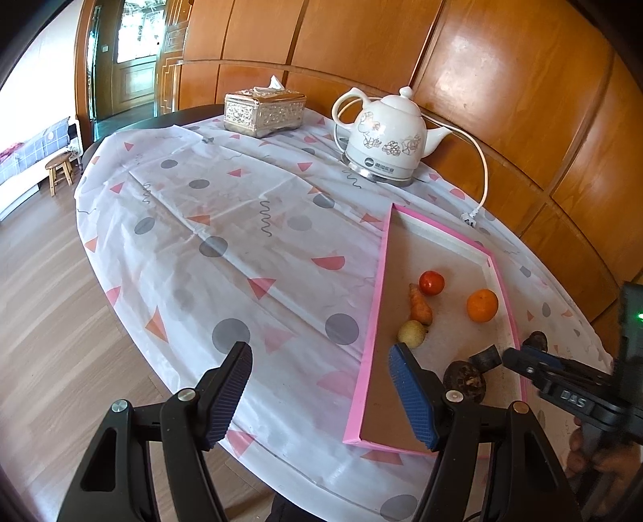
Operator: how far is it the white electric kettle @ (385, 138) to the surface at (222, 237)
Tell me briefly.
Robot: It's about 12.6 inches.
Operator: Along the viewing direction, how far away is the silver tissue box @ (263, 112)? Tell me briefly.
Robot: It's about 16.3 inches away.
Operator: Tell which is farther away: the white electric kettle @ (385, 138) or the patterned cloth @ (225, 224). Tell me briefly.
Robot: Probably the white electric kettle.
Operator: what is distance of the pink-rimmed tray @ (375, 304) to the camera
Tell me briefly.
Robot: I'd estimate 8.1 inches.
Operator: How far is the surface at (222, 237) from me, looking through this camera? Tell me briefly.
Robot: Close to 9.6 inches.
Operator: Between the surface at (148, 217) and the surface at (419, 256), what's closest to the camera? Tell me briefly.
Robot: It looks like the surface at (148, 217) is nearer.
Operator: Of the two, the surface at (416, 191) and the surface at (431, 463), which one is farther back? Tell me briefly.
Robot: The surface at (416, 191) is farther.
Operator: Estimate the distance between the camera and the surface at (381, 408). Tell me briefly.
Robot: I'd say 6.6 inches.
